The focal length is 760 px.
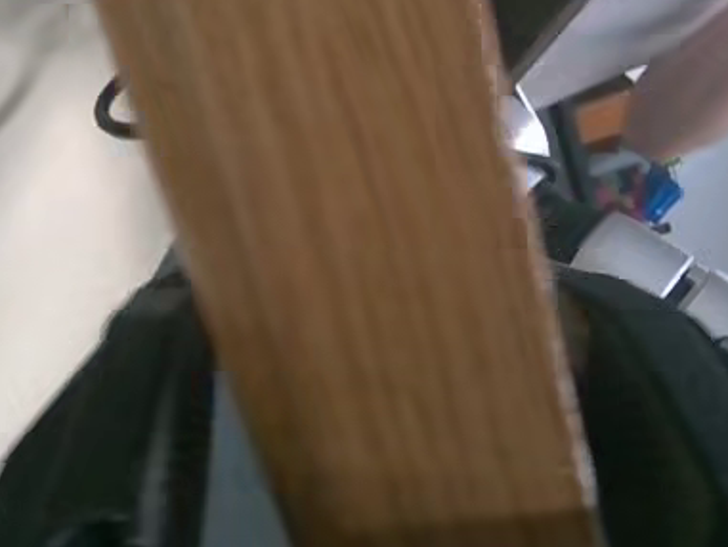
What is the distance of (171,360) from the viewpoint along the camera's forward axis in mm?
81

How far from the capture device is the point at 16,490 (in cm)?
6.9

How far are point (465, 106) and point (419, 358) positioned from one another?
0.92 inches

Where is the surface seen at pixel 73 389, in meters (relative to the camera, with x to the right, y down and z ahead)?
(-0.030, 0.012, 0.077)

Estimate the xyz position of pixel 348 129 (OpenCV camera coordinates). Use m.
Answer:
(-0.001, -0.013, 0.067)

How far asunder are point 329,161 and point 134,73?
2.0cm

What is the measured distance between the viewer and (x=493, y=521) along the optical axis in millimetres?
72

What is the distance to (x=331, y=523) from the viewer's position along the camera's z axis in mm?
74

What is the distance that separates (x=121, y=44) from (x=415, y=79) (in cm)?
2.7

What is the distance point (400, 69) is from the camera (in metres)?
0.066

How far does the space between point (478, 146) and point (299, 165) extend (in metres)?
0.016

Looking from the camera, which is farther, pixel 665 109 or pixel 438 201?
pixel 665 109

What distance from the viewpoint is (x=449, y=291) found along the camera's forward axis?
0.070 metres

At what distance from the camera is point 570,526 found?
0.072 metres

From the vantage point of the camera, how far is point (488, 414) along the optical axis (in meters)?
0.071

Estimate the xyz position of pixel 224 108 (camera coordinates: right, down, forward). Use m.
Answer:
(-0.013, -0.015, 0.067)

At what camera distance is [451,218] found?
6.9 centimetres

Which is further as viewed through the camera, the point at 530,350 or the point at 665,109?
the point at 665,109

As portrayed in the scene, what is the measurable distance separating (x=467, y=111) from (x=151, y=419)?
0.141 feet

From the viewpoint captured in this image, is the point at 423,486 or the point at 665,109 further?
the point at 665,109
